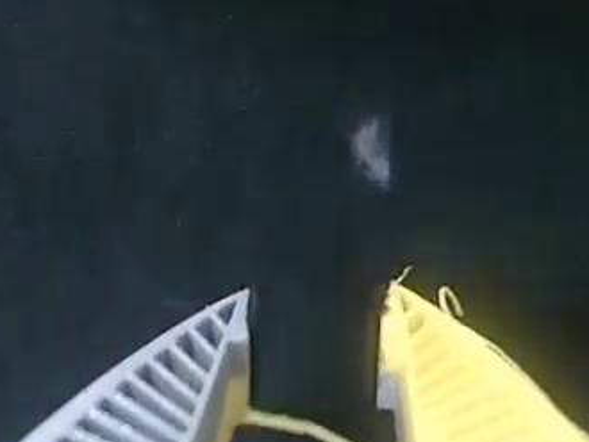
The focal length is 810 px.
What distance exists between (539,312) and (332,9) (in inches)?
3.38

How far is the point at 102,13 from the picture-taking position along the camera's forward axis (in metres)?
0.20

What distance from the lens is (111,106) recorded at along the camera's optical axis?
0.20 meters

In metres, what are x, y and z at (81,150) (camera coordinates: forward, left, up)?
(0.193, 0.050, 0.017)

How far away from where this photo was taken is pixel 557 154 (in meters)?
0.18

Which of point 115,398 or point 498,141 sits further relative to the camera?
point 498,141

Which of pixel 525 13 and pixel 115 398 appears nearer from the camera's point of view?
pixel 115 398

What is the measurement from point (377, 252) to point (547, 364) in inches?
1.66

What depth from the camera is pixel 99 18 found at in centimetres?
19.9

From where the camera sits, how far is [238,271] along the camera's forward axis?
0.18m

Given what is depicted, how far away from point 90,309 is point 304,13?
0.09 m

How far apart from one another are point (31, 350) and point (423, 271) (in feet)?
0.29

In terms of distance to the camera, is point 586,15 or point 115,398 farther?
point 586,15

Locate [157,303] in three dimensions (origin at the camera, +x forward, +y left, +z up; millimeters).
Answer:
(185, 30, -18)

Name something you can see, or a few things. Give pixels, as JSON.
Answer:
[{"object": "loose yellow thread", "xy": [332, 439]}]

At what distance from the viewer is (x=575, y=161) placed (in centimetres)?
18.1

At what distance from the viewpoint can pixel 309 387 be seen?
0.520 feet

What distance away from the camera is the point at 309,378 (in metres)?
0.16
